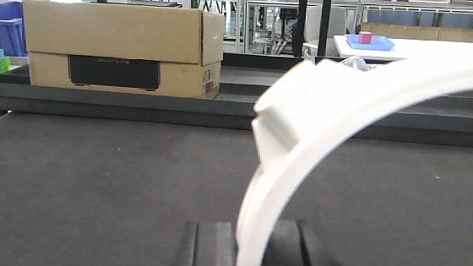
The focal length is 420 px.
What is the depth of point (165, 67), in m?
1.043
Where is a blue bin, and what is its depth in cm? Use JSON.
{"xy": [2, 25], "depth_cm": 163.4}
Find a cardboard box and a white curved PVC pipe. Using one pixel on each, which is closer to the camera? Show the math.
Cardboard box: at (127, 48), depth: about 103.6 cm
White curved PVC pipe: at (311, 111), depth: about 8.8 cm
Comparison: 8.8 < 103.6
Closer to the camera: white curved PVC pipe
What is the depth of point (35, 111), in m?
1.115
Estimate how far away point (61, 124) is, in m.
1.057
